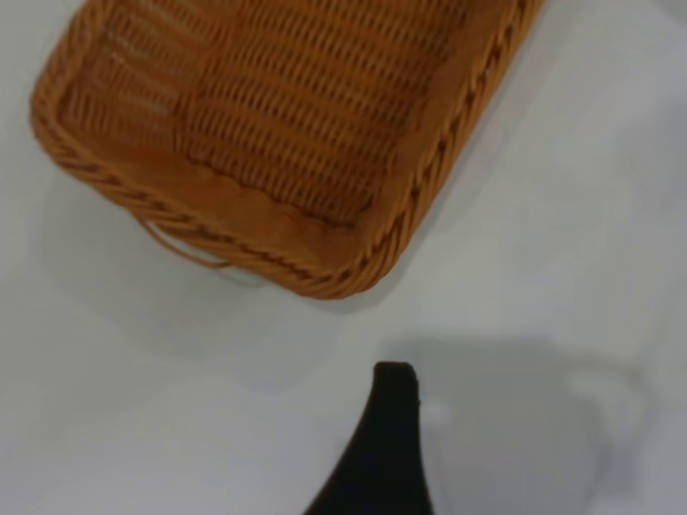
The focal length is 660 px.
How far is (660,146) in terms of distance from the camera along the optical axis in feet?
1.17

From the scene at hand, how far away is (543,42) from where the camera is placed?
0.37 metres

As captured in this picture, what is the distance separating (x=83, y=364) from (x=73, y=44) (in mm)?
176

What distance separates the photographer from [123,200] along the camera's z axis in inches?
11.71

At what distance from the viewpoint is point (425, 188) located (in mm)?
293

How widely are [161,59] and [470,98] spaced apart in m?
0.18

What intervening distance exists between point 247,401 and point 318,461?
2.01 inches

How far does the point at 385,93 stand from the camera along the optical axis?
37.5 cm

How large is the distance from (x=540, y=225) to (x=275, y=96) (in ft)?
0.55

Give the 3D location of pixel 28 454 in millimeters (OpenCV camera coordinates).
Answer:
(-184, 108, 379)

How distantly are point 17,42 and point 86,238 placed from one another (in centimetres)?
13.2

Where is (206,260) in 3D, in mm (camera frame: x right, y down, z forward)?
(-83, -3, 379)

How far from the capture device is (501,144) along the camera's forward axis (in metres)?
0.37

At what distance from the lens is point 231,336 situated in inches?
14.62

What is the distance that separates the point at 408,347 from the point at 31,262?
227 mm

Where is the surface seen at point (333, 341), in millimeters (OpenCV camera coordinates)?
(-10, 42, 363)

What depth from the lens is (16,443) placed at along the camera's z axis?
38.1cm

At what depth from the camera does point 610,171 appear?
0.36 meters
